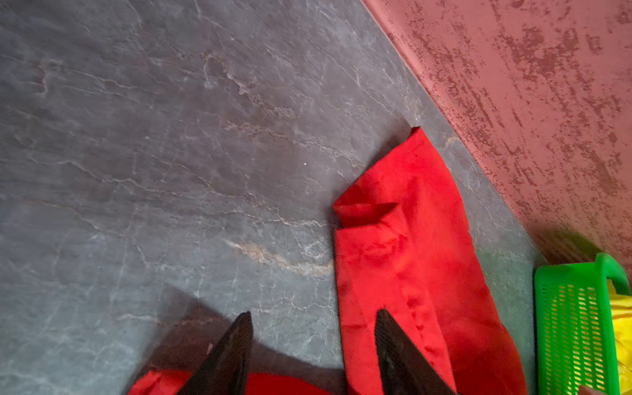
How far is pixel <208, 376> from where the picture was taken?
Roughly 62 millimetres from the viewpoint.
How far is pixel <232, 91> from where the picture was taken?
Roughly 179 millimetres from the viewpoint.
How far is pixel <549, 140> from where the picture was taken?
Roughly 337 millimetres from the viewpoint.
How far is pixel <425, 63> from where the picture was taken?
Roughly 335 millimetres from the viewpoint.
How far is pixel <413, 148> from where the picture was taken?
Roughly 266 millimetres from the viewpoint.
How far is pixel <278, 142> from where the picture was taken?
Roughly 195 millimetres from the viewpoint.
